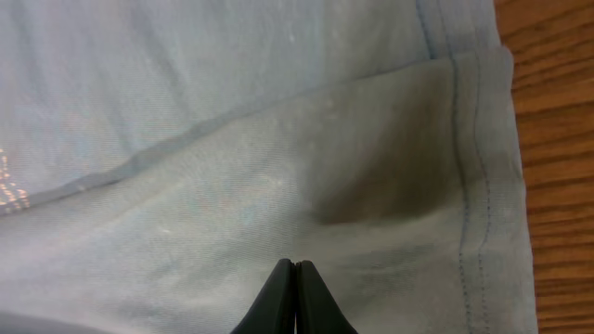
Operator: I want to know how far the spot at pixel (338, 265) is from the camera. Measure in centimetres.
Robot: 13.7 centimetres
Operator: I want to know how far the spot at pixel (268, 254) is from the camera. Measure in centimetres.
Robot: 14.2 centimetres
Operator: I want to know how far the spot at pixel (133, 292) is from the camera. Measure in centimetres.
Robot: 16.8 centimetres
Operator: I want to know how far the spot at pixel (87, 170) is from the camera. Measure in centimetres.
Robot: 15.6 centimetres
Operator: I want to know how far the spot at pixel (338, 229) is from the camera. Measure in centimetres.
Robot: 13.1 centimetres
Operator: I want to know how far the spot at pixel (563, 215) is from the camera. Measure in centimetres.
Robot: 10.9 centimetres
